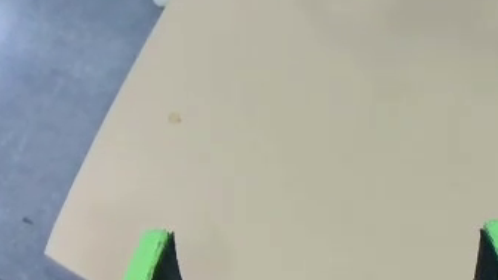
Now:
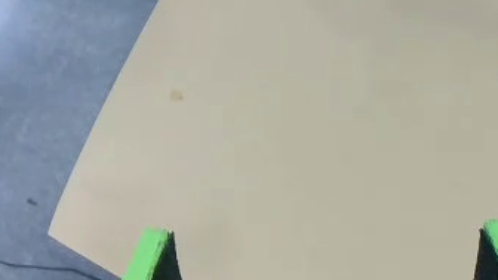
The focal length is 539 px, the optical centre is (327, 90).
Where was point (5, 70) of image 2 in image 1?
[2, 88]
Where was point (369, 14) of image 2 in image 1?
[368, 36]
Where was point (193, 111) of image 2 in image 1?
[191, 132]
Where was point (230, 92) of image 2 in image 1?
[228, 114]
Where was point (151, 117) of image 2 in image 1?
[150, 138]
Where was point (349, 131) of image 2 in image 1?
[347, 153]
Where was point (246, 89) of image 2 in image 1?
[245, 111]
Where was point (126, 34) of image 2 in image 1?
[124, 55]
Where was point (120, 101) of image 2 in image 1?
[119, 121]
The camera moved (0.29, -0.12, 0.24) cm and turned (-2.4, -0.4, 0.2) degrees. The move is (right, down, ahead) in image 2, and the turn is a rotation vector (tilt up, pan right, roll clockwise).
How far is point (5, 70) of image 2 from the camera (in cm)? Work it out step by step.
Match in image 1: (2, 88)
Lens distortion: too large to triangulate
Depth: about 182.1 cm
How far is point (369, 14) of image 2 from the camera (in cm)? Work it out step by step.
Match in image 1: (368, 36)
Lens distortion: small
Corrected for the turn = (368, 36) rotated by (2.4, 0.4, -0.2) degrees = (372, 13)
Shift in x = 372 - 369 = 3 px, too small to triangulate
Depth: about 74.2 cm
